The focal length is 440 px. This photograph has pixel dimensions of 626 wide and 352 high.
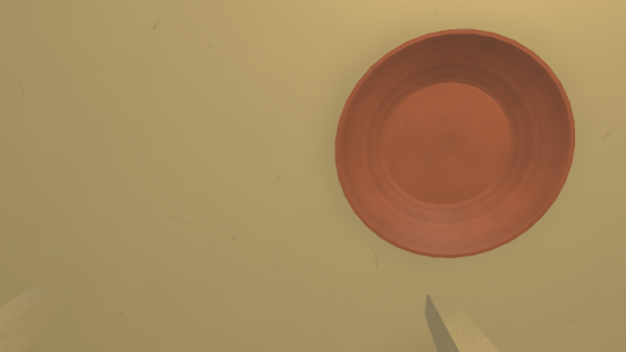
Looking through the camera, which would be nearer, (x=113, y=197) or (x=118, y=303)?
(x=113, y=197)

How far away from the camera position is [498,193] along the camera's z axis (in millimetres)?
348

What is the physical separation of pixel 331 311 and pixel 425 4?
0.878ft

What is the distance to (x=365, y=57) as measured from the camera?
0.337 metres

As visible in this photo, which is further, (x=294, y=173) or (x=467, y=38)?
(x=294, y=173)

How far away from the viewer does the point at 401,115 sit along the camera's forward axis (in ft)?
1.123

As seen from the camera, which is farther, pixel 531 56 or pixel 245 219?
pixel 245 219

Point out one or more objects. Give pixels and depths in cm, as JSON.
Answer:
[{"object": "plate", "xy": [455, 143], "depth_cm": 34.4}]

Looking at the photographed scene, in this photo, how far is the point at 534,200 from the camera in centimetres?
33.5

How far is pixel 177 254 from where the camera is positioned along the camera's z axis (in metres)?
0.398

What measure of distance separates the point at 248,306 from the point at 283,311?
3.2 centimetres

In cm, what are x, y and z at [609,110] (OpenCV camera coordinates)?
(22.2, -4.9, 33.1)

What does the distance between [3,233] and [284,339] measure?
0.278 metres

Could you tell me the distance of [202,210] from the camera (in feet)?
1.260

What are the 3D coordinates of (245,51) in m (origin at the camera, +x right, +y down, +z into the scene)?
(-0.052, -0.097, 0.344)

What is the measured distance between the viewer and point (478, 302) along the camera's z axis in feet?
1.258

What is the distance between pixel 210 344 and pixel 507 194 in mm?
299

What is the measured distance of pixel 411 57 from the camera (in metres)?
0.316
